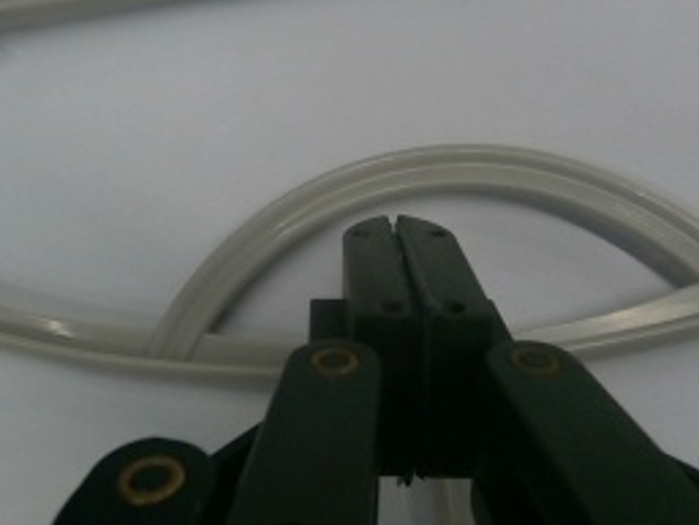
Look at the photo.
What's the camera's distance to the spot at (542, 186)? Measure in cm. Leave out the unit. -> 12.7
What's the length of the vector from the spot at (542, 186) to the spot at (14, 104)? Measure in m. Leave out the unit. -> 0.129
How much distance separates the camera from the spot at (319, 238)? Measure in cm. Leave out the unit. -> 11.9
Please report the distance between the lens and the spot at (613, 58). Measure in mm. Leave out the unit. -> 131
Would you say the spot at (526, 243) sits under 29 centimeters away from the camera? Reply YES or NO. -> YES
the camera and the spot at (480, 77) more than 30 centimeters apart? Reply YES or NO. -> NO
